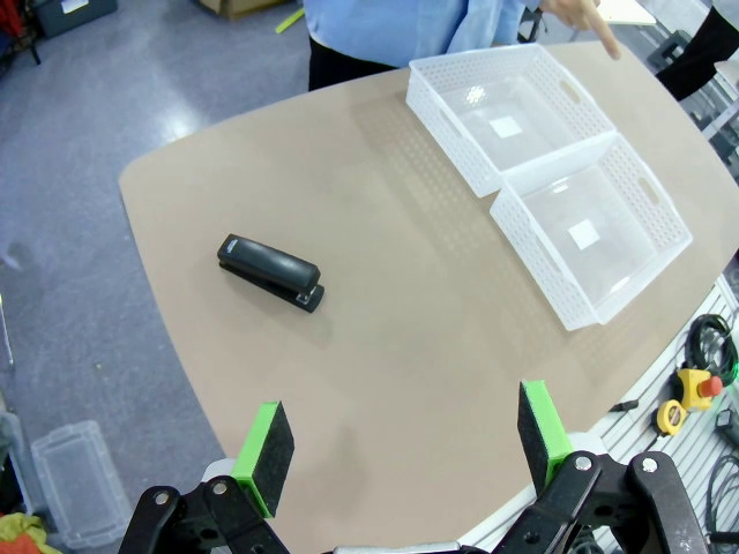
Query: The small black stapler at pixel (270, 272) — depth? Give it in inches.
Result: 16.0 inches.
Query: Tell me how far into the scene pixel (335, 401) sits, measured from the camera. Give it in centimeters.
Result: 42.5 centimeters.
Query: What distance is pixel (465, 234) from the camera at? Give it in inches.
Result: 20.7 inches.
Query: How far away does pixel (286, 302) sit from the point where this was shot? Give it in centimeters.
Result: 45.4 centimeters.
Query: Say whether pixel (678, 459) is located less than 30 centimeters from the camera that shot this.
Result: No.
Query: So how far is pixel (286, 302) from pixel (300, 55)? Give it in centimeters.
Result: 181.8 centimeters.
